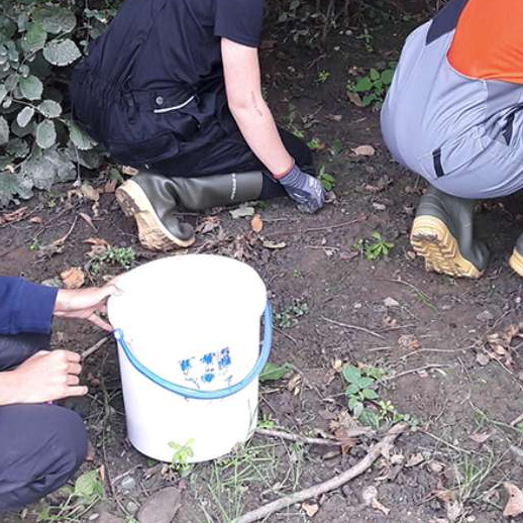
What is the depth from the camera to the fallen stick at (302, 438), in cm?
245.5
